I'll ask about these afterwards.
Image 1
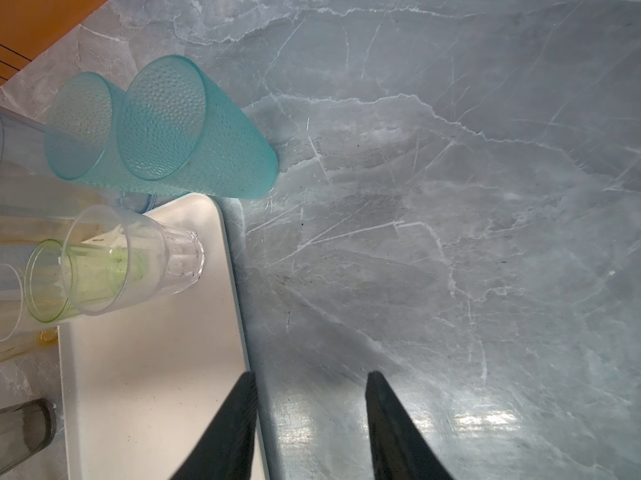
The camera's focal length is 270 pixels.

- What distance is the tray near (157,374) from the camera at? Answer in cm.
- Around 30.2 centimeters
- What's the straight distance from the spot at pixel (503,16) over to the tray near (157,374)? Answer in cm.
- Around 46.0 centimeters
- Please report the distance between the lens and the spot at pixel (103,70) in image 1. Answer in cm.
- Around 37.1 centimeters
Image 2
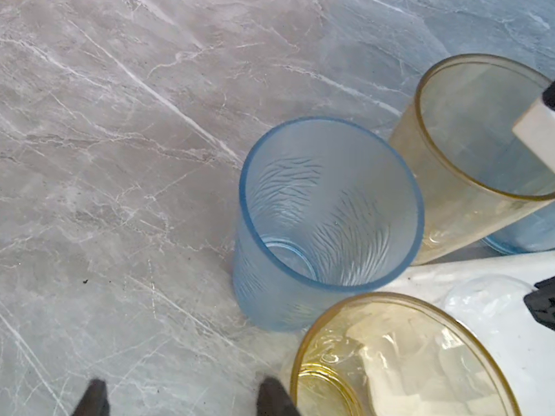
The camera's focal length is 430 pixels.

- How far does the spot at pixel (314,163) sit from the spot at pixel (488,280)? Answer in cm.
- Around 18.0 centimeters
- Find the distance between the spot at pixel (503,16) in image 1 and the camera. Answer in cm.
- Around 21.4 centimeters
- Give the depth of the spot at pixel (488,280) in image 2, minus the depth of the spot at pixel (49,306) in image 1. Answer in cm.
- 9.4 centimeters
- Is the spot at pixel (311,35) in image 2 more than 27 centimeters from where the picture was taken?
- Yes
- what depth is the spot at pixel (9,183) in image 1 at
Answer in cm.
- Around 19.7 centimeters
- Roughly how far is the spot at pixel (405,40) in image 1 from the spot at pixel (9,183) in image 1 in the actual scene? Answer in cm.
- Around 33.8 centimeters
